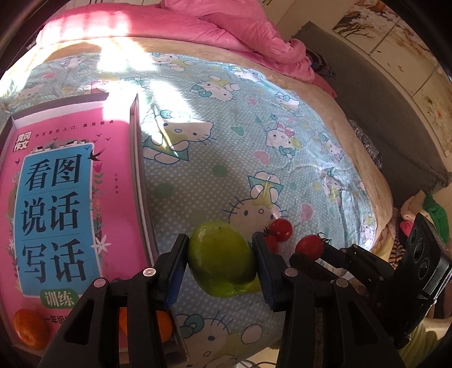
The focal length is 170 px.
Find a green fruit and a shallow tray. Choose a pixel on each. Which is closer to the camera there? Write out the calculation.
Green fruit: at (220, 259), depth ≈ 9.7 cm
Shallow tray: at (138, 158), depth ≈ 15.7 cm
Depths: 9.7 < 15.7
Closer to the camera: green fruit
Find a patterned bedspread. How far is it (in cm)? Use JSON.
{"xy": [226, 136], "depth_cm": 26.7}
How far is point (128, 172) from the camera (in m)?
0.168
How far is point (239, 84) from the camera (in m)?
0.383
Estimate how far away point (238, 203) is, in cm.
22.0
